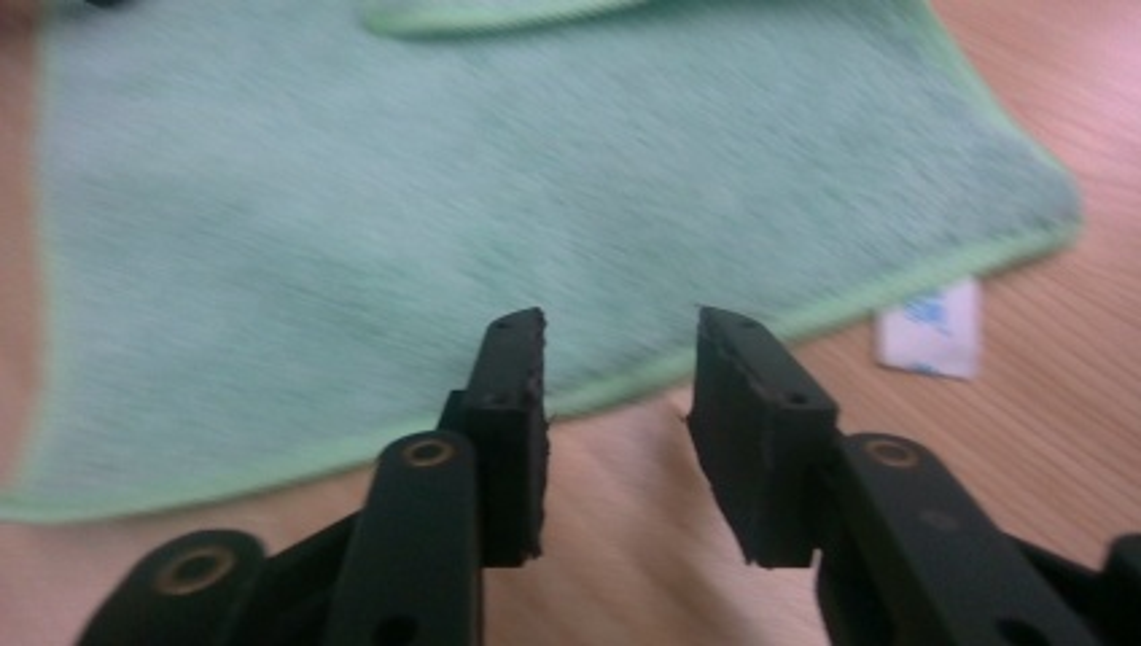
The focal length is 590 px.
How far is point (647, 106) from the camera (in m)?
0.17
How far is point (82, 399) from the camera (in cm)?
13.6
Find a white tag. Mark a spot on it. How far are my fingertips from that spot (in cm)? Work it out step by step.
Where the fingertips would meet: pixel (615, 356), depth ≈ 11.2 cm
White tag: pixel (929, 327), depth ≈ 13.5 cm
Ahead = object depth - fingertip depth = 13.5 - 11.2 = 2.3 cm
Right of the fingertips ≈ 7.5 cm
Down from the fingertips ≈ -0.5 cm
Total distance = √(ahead² + right² + down²) = √(2.3² + 7.5² + (-0.5)²) = 7.9 cm
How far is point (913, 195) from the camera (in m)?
0.15
